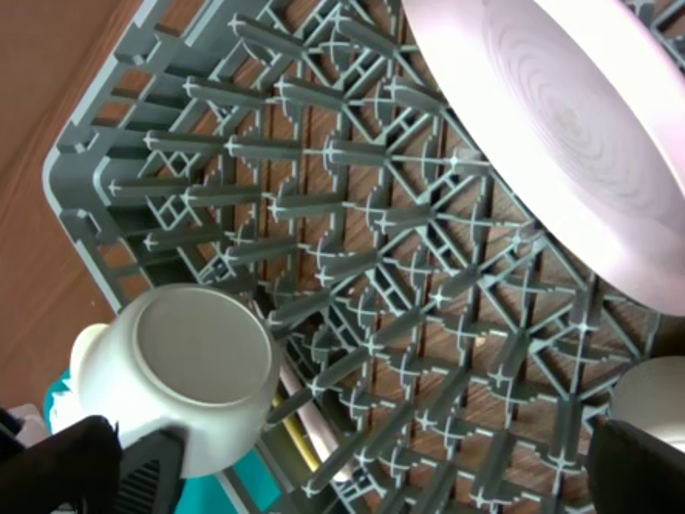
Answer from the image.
Q: how much further forward from the gripper tips to the pink plate near x=566, y=124
(Unit: cm) Use a full sentence.
A: The pink plate near x=566, y=124 lies ahead of the gripper tips, along the gripper axis, by 21.1 cm.
Q: Sideways distance, fingertips to the pink plate near x=566, y=124? (Unit: cm) Use a full sentence.
A: For the fingers to line up with the pink plate near x=566, y=124, the hand should shift 11.6 cm to the right.
Q: How far in the gripper's pointing direction does the white cup near x=681, y=418 lie beyond the fingertips? (Unit: cm) Use a full sentence.
A: The fingertips would come level with the white cup near x=681, y=418 after a forward move of 9.8 cm.
Q: Gripper needs to go left or right to reach the white cup near x=681, y=418? Use a full sentence.
A: With respect to the fingers, the white cup near x=681, y=418 is located on the right.
